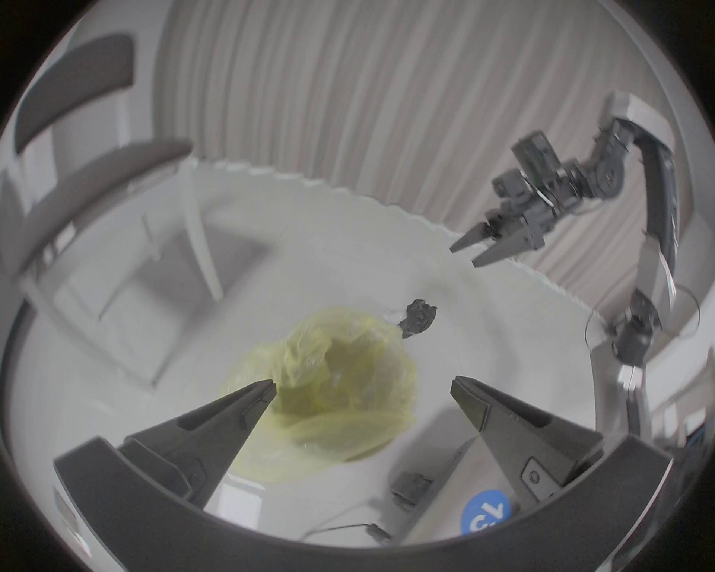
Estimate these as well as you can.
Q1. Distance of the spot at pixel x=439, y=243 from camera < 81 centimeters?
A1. no

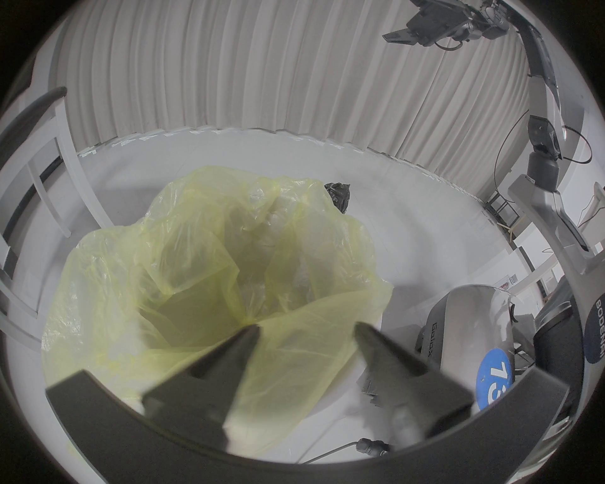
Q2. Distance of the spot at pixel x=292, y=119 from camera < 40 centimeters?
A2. no

